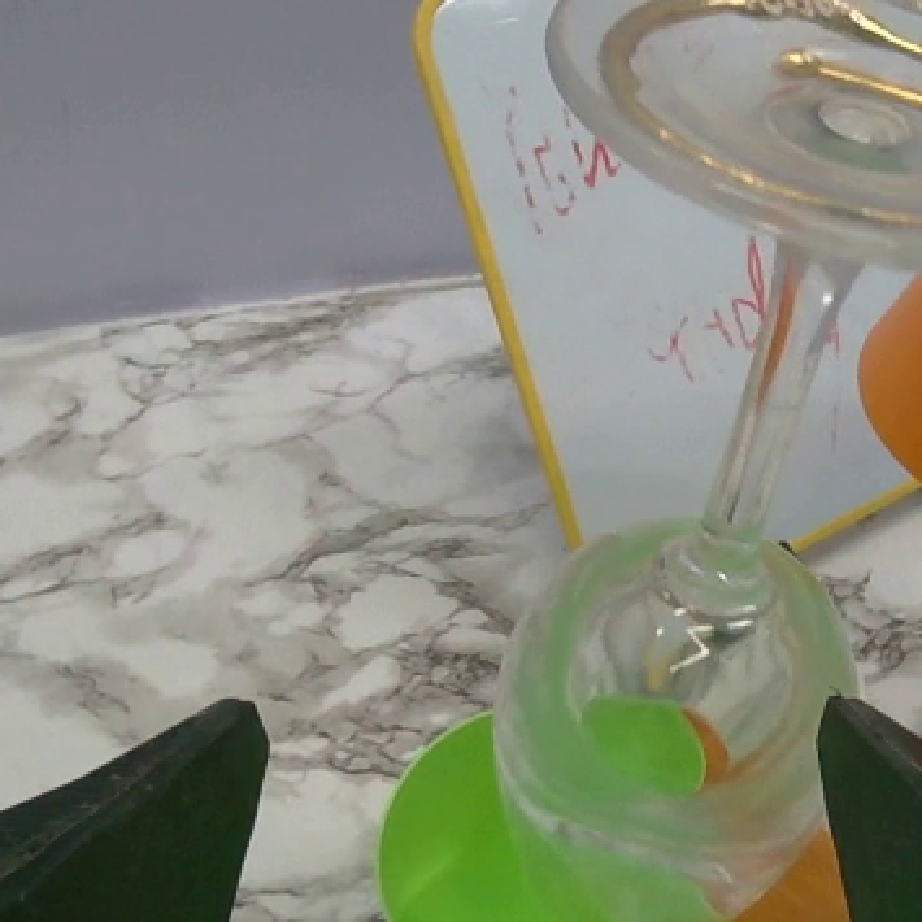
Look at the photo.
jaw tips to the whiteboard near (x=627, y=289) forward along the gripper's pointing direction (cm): 30.3
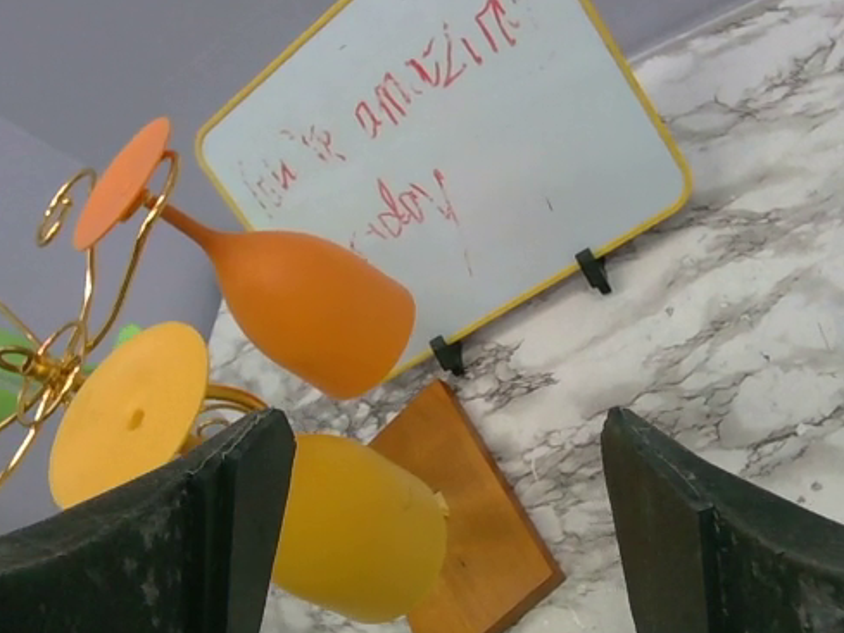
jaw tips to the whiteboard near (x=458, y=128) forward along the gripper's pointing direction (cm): 39.4
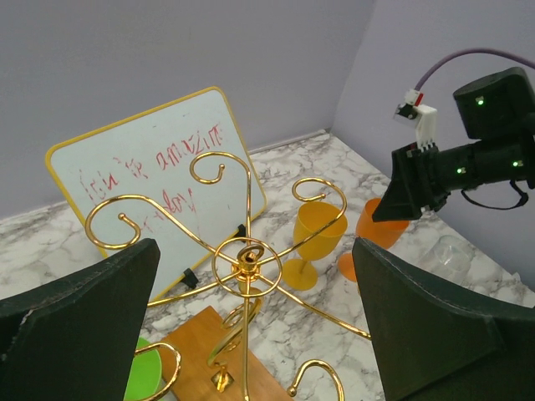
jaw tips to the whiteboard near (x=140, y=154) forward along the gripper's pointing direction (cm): 31.7
